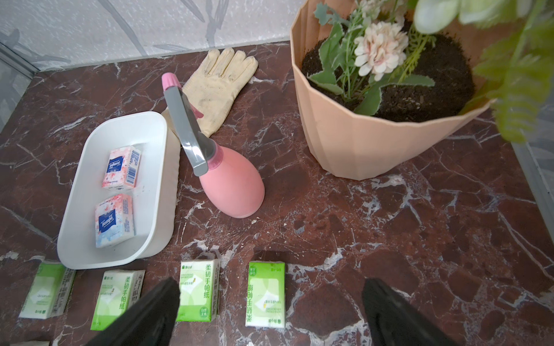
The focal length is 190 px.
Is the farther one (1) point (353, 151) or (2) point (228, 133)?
(2) point (228, 133)

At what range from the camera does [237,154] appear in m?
0.26

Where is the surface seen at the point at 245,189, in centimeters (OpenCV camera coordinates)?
(-3.4, 1.9, 26.5)

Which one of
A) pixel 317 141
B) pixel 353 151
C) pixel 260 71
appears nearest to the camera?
pixel 353 151

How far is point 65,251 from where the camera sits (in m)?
0.30

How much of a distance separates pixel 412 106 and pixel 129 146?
466mm

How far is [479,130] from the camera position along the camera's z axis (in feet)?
1.05

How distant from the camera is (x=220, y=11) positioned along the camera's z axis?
449mm

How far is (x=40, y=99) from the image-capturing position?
53.1cm

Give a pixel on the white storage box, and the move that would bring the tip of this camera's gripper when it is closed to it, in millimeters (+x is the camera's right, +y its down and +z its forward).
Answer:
(74, 240), offset (-319, 49, 220)

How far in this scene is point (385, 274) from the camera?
27.4 cm

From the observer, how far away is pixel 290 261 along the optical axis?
0.30 meters

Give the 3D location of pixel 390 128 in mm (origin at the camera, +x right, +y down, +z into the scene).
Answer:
(95, -34, 154)

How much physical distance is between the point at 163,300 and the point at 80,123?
598 mm

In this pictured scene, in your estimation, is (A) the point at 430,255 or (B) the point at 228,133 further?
(B) the point at 228,133

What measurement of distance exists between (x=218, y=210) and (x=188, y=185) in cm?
8.0

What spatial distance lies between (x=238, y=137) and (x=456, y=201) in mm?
372

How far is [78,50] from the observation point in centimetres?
55.1
